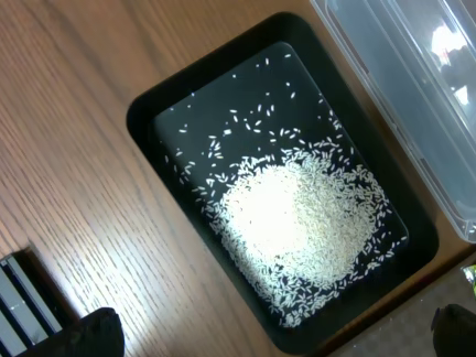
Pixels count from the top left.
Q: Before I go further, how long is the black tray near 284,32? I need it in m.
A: approx. 0.287 m
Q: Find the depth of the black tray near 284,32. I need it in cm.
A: approx. 34.8 cm
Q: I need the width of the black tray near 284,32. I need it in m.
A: approx. 0.200 m
